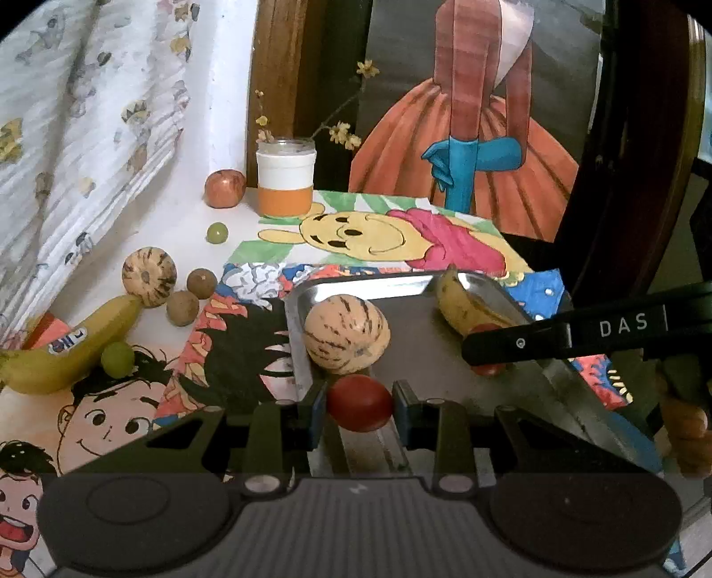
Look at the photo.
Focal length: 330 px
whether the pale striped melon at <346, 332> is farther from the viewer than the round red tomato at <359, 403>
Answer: Yes.
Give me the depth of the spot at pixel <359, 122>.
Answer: 65cm.
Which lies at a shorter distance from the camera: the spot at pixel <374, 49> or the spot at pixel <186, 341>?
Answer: The spot at pixel <186, 341>.
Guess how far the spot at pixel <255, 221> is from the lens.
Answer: 43cm.
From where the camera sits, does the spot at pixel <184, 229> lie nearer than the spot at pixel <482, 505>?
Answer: No.
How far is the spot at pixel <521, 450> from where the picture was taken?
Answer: 7cm.
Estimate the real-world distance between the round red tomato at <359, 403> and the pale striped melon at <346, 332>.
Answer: 7cm.
